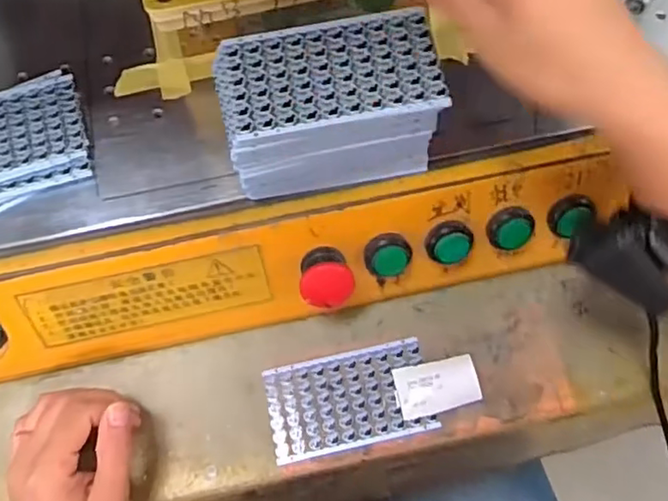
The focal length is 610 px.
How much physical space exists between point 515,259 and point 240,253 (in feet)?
0.638

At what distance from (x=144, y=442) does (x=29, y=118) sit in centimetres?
23.2

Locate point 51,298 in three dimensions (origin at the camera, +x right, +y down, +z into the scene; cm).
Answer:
(-18.1, 3.1, 39.1)

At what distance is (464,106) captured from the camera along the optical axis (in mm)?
468

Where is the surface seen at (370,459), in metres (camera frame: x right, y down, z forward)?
(0.025, 0.143, 0.419)

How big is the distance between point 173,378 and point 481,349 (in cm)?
22.2

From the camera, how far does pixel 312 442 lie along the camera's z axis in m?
0.422

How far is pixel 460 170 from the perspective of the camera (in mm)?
393

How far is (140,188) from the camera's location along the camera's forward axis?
400 millimetres

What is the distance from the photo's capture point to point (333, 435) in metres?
0.424

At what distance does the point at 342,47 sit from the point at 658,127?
0.541ft

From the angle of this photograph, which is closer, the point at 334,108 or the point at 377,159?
the point at 334,108

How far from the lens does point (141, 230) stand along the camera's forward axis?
15.10 inches

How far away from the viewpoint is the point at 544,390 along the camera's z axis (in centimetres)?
42.9

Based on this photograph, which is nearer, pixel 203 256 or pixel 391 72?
pixel 391 72

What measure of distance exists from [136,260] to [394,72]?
7.74 inches

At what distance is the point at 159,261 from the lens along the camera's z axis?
0.391m

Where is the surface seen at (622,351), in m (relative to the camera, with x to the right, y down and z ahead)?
(0.204, 0.071, 0.431)

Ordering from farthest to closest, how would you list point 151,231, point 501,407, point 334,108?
point 501,407 → point 151,231 → point 334,108

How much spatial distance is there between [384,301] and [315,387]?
78 millimetres

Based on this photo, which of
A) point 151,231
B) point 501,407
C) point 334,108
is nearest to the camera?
point 334,108

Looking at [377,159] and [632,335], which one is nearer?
[377,159]

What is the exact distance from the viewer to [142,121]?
0.413 meters
